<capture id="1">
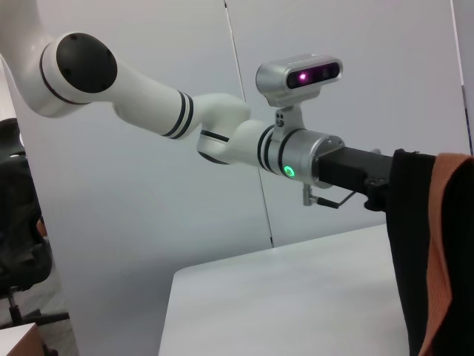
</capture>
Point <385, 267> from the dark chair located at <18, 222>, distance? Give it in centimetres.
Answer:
237 centimetres
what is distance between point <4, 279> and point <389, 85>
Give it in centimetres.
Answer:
248 centimetres
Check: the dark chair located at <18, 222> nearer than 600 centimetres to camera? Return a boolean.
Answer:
True
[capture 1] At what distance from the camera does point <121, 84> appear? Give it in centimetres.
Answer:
49 centimetres
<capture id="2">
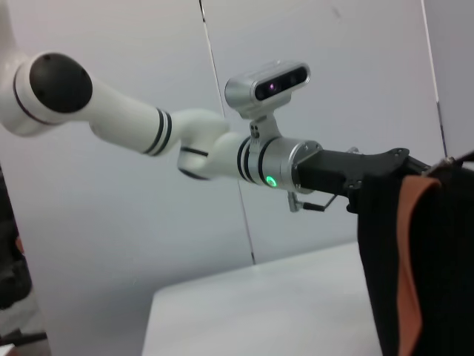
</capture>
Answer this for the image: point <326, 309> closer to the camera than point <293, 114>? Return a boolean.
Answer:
True
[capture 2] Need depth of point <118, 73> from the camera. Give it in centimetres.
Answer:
78 centimetres
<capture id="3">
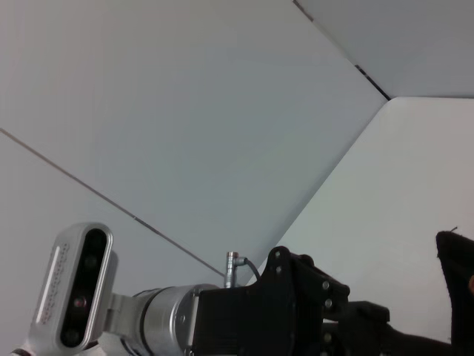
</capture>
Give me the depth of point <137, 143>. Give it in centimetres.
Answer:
64 centimetres
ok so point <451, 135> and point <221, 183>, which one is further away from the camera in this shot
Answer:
Point <221, 183>
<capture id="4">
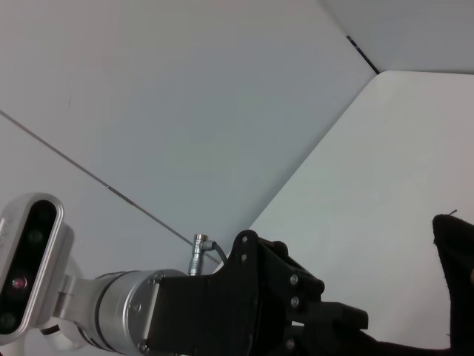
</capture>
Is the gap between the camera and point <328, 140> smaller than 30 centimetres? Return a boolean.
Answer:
False
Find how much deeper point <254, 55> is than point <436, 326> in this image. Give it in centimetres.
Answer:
26 centimetres
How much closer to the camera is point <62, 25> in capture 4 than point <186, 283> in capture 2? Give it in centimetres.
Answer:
28 centimetres
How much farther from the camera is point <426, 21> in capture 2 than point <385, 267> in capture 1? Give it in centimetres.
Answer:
16 centimetres
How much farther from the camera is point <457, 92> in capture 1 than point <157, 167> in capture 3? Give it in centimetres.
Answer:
17 centimetres
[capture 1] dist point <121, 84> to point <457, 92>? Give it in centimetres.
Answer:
62 centimetres
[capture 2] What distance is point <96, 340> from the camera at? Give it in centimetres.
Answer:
84 centimetres
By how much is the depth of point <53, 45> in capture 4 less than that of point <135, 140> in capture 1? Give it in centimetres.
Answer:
25 centimetres
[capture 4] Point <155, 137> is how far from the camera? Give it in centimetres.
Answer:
63 centimetres
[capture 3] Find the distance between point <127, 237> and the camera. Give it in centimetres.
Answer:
67 centimetres
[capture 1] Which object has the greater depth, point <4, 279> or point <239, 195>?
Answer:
Point <4, 279>
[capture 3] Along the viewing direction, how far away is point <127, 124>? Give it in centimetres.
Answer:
63 centimetres
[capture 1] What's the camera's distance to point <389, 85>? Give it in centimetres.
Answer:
82 centimetres
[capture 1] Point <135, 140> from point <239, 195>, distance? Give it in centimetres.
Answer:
21 centimetres
